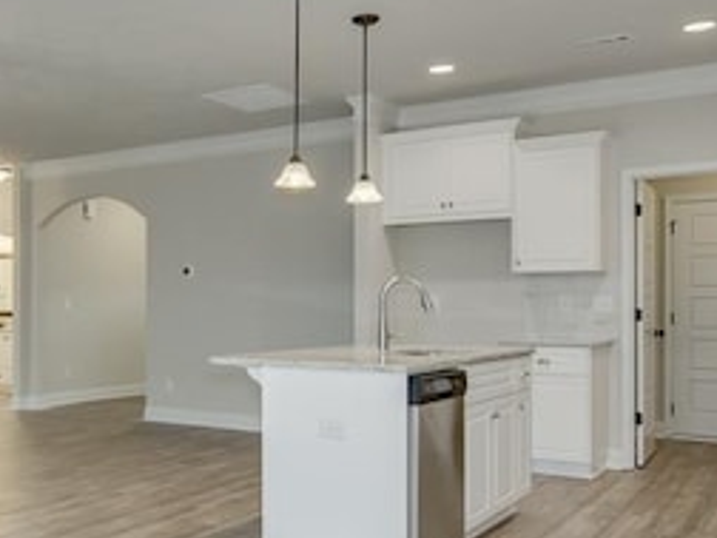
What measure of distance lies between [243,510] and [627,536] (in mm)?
1960

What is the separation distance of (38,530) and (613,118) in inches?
189

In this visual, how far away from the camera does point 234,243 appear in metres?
8.18

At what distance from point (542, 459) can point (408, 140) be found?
2.48 m

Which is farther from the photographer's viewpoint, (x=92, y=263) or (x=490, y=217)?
(x=92, y=263)

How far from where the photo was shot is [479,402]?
14.5ft

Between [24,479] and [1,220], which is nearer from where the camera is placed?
[24,479]

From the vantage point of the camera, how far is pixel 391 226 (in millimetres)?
7121

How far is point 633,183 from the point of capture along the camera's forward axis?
22.1 ft

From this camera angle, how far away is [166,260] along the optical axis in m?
8.55

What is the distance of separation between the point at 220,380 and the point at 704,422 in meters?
4.17

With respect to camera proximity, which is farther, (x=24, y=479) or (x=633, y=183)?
(x=633, y=183)

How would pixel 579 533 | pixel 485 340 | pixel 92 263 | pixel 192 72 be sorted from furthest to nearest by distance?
1. pixel 92 263
2. pixel 485 340
3. pixel 192 72
4. pixel 579 533

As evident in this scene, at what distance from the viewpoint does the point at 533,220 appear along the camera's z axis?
664 cm

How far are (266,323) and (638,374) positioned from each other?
119 inches

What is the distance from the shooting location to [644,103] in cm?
670

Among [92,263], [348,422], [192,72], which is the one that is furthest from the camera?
[92,263]

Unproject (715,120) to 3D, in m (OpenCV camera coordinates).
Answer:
(2.25, -0.96, 6.56)

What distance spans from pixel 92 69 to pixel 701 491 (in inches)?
185

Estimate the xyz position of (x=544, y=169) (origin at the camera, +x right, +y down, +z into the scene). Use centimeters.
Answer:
(122, -68, 663)

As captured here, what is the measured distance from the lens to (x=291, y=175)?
15.1 feet

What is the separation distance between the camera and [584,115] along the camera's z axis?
6.88 metres

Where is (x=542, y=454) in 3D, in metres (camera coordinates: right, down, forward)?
(1.18, 1.26, 6.40)
